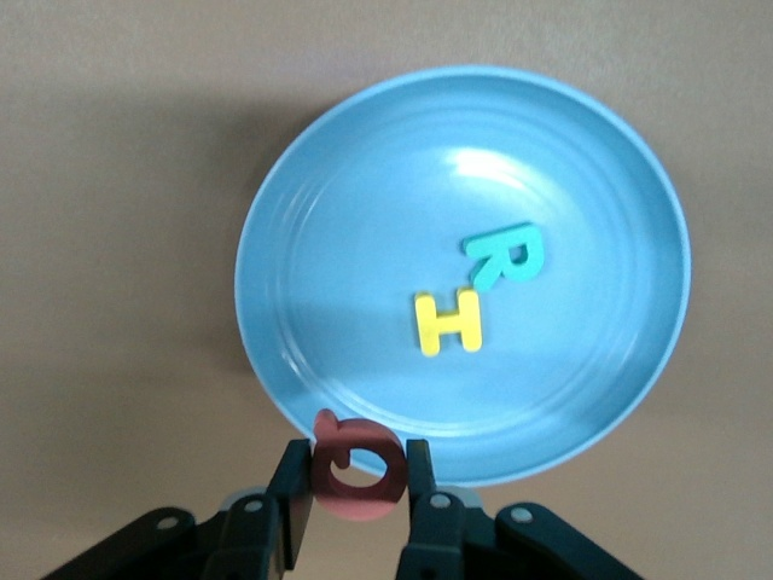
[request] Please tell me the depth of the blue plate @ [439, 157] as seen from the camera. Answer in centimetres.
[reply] 19.8 centimetres or so.
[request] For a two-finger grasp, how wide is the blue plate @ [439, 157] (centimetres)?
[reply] Roughly 19.2 centimetres.
